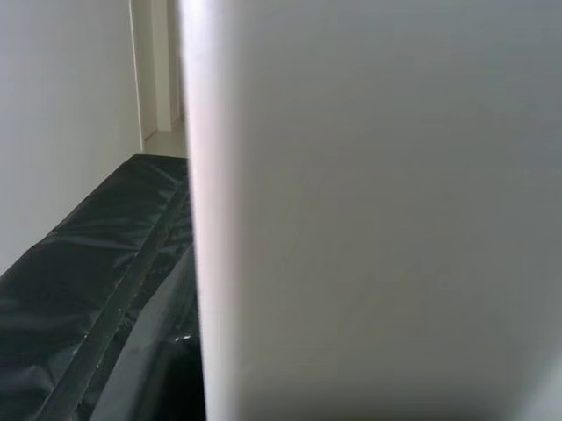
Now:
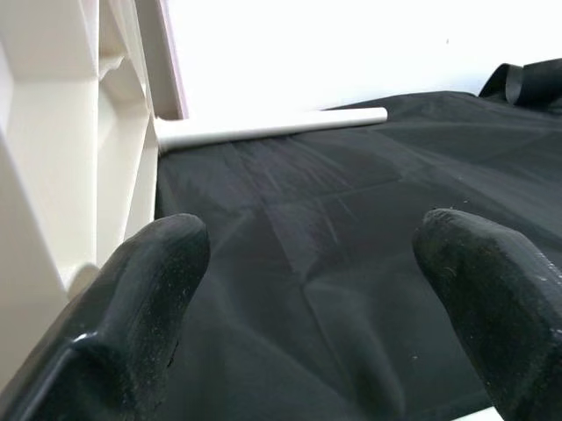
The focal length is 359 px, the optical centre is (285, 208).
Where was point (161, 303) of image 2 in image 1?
on the gripper
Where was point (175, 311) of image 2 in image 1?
on the gripper
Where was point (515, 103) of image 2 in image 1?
out of view
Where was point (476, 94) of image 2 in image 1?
out of view
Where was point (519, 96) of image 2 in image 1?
out of view
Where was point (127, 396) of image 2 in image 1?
on the gripper
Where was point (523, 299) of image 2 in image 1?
on the gripper
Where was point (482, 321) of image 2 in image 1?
on the gripper
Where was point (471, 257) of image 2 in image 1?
on the gripper
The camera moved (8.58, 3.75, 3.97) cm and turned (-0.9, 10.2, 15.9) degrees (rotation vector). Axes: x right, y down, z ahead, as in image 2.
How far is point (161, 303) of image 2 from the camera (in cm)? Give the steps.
In image 1: it moves with the camera, so can't triangulate
Depth by eye ≈ 6.8 cm
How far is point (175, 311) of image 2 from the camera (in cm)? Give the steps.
In image 1: it moves with the camera, so can't triangulate
Depth by eye ≈ 7.5 cm
